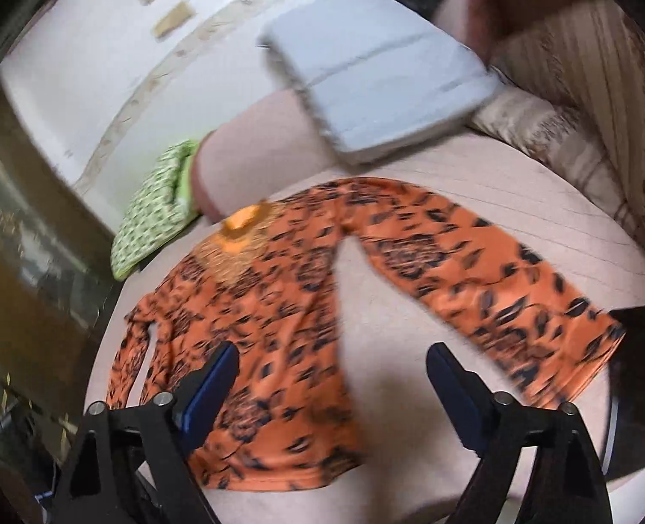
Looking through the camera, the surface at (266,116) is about 0.60 meters away.
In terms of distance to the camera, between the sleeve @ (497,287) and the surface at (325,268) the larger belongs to the surface at (325,268).
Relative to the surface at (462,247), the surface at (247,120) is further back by 0.37 meters.
